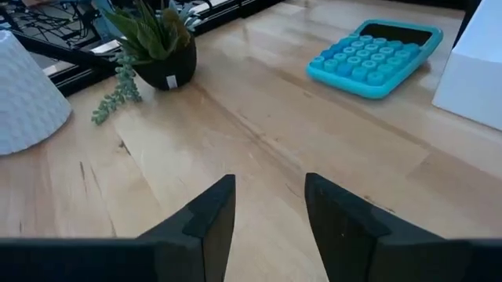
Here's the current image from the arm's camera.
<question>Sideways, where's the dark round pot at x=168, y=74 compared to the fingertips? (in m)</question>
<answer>left by 0.13 meters</answer>
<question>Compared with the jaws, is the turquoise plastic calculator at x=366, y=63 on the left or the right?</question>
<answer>right</answer>
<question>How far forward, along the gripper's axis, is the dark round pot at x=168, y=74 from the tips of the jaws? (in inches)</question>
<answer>11 inches</answer>
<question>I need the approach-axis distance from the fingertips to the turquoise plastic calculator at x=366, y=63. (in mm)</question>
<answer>216 millimeters</answer>
